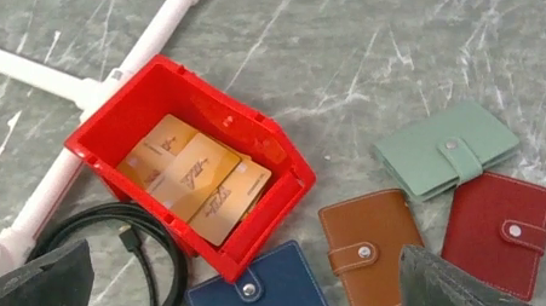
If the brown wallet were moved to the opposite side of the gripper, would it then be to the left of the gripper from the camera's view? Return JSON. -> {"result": "yes"}
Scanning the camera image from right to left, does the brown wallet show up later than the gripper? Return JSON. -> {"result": "no"}
